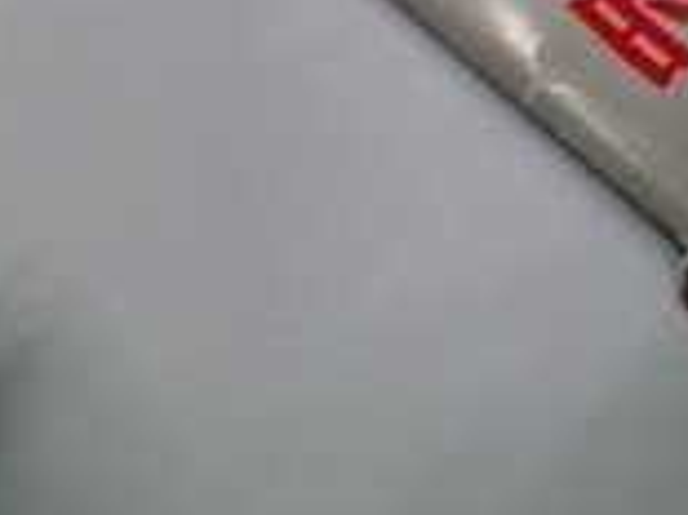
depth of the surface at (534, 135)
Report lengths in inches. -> About 4.4 inches from the camera.
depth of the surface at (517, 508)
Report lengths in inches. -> About 3.8 inches from the camera.
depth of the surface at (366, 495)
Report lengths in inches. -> About 3.8 inches from the camera.
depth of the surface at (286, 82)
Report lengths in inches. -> About 4.5 inches from the camera.
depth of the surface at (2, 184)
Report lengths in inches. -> About 4.2 inches from the camera.
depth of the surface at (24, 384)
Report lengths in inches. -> About 3.9 inches from the camera.
